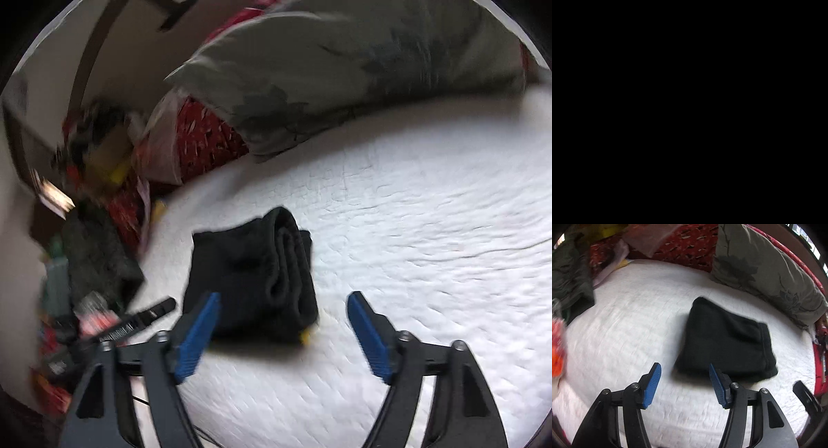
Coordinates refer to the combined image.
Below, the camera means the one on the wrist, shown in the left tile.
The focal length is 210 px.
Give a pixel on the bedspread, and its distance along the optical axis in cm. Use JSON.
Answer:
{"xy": [431, 241], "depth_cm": 15.3}

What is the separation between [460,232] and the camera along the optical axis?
13.8cm

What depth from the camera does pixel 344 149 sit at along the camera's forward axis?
275 mm

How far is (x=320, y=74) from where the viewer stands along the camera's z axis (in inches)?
9.89

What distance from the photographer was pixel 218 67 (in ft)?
0.822

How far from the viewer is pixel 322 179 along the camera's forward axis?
0.880 ft

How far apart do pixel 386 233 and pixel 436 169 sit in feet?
0.318

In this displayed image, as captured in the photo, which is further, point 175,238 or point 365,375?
point 175,238

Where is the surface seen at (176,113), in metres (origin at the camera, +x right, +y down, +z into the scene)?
(-0.298, -0.354, 0.479)

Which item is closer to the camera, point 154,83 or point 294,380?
point 294,380

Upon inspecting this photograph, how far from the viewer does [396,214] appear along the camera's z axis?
18.4 cm

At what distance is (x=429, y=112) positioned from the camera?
0.211 metres

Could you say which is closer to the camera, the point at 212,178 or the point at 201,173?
the point at 212,178

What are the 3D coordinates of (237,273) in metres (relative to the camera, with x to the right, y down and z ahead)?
(-0.044, 0.037, 0.210)

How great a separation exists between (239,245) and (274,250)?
58 millimetres

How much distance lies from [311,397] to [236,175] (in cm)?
41.3

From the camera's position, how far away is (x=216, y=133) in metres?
0.489

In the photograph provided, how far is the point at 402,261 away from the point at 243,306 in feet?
0.467
